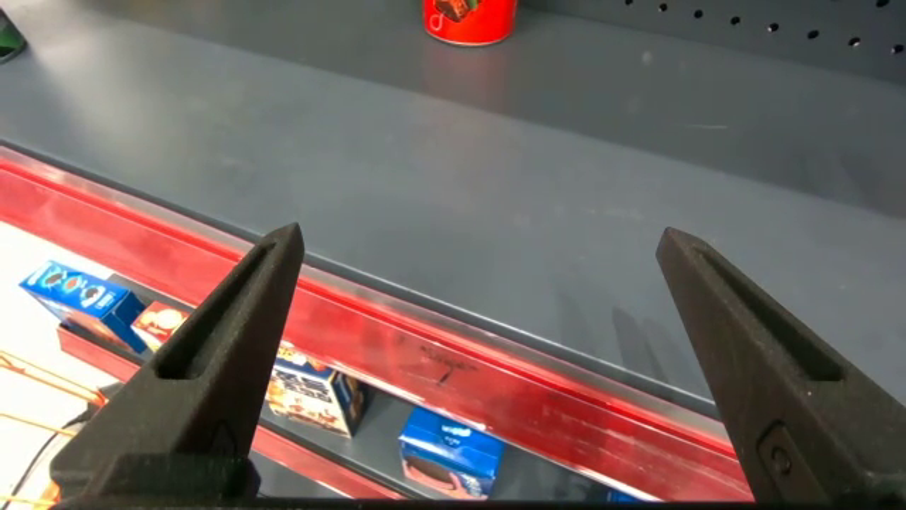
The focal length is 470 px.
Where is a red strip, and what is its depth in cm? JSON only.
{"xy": [552, 415], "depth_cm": 16.3}
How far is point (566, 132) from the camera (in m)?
0.23
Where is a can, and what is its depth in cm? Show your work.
Location: (463, 26)
Edges: (425, 22), (513, 22)
Span in the image = 513 − 425 = 88 px
Real span ≈ 5.8 cm
Depth = focal length × real span ÷ span in the image = 470 × 5.8 ÷ 88 = 31.0 cm
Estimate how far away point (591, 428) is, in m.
0.16
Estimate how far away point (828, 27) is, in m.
0.30
